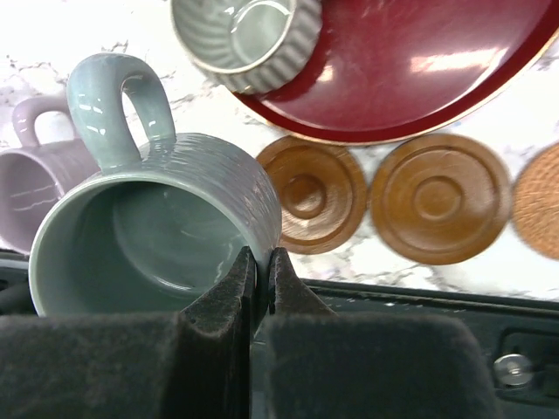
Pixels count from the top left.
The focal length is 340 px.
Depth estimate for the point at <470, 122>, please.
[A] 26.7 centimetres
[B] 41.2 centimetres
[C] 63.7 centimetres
A
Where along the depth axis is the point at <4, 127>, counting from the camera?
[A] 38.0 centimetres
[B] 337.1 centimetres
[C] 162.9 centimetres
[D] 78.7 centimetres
A
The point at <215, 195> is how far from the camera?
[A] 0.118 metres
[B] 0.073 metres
A
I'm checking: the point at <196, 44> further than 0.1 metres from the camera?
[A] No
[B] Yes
B
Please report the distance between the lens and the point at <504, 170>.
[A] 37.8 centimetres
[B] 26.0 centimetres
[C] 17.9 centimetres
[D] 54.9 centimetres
B
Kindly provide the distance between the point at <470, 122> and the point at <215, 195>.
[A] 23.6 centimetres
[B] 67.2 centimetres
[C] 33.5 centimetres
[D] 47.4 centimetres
A
